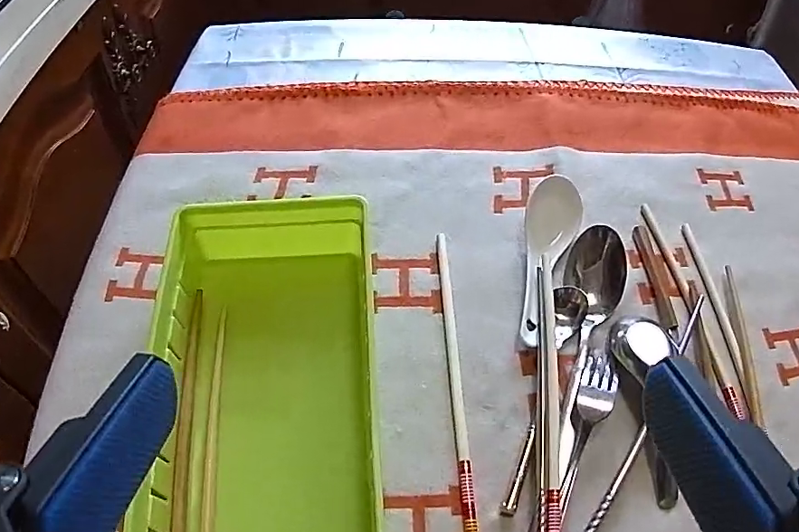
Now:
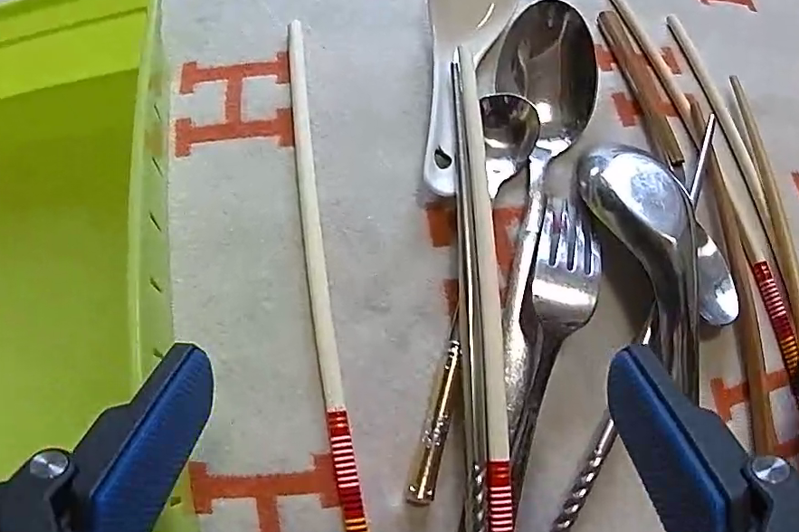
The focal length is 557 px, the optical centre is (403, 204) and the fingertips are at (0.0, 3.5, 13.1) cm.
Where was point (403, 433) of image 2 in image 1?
[500, 475]
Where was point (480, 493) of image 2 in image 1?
[542, 507]
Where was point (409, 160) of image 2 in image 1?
[510, 325]
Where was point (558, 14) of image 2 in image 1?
[604, 236]
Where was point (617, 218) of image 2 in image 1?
[632, 362]
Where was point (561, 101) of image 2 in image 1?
[602, 293]
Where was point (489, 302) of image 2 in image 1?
[553, 407]
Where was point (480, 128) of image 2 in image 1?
[553, 308]
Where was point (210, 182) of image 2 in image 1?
[391, 331]
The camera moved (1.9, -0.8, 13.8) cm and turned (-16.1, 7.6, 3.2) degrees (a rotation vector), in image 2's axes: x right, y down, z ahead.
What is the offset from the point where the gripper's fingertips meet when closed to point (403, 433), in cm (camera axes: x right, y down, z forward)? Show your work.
Match in image 1: (500, 475)
Lens distortion: too large to triangulate
Depth ~ 15.5 cm
Right of the camera ~ 0.0 cm
Down from the camera ~ 6.8 cm
Offset = (right, down, depth) - fingertips = (0.0, 6.8, 15.5) - (0.0, 3.5, 13.1) = (0.0, 3.3, 2.4) cm
Would closing now pinch that exact spot? no
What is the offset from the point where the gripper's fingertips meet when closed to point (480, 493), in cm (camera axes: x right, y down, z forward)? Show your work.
Match in image 1: (542, 507)
Lens distortion: too large to triangulate
Depth ~ 14.0 cm
Right of the camera ~ 2.2 cm
Down from the camera ~ 8.1 cm
Offset = (right, down, depth) - fingertips = (2.2, 8.1, 14.0) - (0.0, 3.5, 13.1) = (2.2, 4.6, 0.9) cm
Would closing now pinch that exact spot? no
